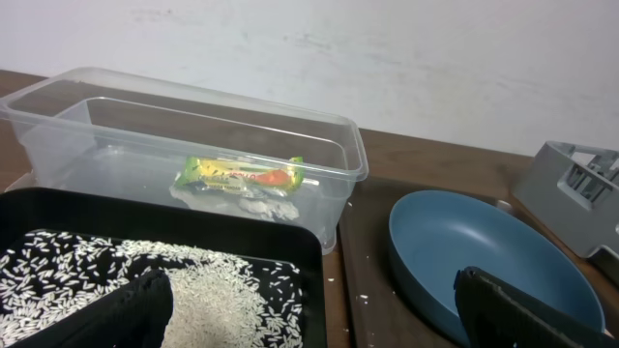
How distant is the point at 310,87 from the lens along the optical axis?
585mm

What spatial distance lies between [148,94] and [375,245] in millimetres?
318

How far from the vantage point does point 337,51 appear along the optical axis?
21.85 inches

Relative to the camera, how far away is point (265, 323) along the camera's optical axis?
0.250m

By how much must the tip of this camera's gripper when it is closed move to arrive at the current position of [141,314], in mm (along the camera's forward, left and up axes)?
(-16, 43, -2)

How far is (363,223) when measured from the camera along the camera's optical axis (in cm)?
38.7

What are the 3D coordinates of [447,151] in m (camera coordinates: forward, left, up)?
(0.637, -0.276, 0.047)

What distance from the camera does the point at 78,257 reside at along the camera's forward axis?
0.263 meters

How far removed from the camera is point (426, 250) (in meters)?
0.355

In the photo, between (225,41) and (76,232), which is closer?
(76,232)

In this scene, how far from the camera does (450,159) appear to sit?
23.75 inches

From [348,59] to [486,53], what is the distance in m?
0.260

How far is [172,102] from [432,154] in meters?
0.470

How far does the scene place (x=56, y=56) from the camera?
1.704 ft

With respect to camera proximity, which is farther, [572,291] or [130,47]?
[130,47]

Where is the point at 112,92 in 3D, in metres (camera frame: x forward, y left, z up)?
(0.362, 0.231, 0.096)

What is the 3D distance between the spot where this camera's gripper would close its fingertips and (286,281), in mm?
206

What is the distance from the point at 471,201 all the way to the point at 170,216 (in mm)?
344

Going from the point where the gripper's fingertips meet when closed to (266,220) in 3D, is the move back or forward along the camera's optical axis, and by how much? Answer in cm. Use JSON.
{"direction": "forward", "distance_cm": 19.6}

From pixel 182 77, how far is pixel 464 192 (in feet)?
1.693

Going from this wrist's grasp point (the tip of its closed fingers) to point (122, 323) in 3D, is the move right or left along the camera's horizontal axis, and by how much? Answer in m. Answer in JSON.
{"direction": "left", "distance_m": 0.043}

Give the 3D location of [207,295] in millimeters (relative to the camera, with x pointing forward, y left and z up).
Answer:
(258, 86, -100)

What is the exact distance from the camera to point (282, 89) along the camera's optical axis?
58.2cm

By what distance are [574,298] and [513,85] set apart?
0.457 m

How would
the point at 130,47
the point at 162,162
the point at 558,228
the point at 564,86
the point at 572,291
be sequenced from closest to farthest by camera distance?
the point at 162,162 → the point at 572,291 → the point at 558,228 → the point at 130,47 → the point at 564,86

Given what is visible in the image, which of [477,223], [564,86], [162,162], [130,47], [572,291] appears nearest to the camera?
[162,162]

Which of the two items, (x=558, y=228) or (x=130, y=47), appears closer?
(x=558, y=228)
